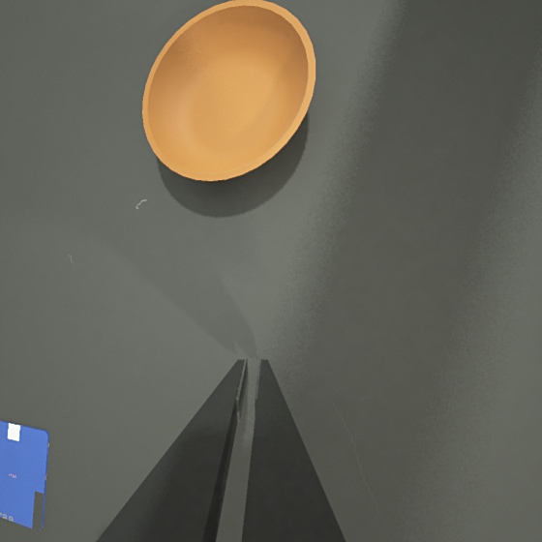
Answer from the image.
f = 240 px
Operator: The bowl at pixel (228, 90) further away than the point at (531, 248)? Return a boolean.
Robot: True
Operator: The point at (147, 374) further away than the point at (371, 252)? Return a boolean.
Robot: True
Operator: Give me the depth of the point at (357, 84).
Robot: Approximately 11.0 cm.
Operator: How far back from the lens is the point at (192, 289)?
Robot: Approximately 12.4 cm.
Operator: quick q: the point at (225, 207) under 22 cm from the cam? Return a boolean.
Robot: True
Operator: Camera distance of the point at (397, 5)?
Robot: Approximately 10.8 cm.
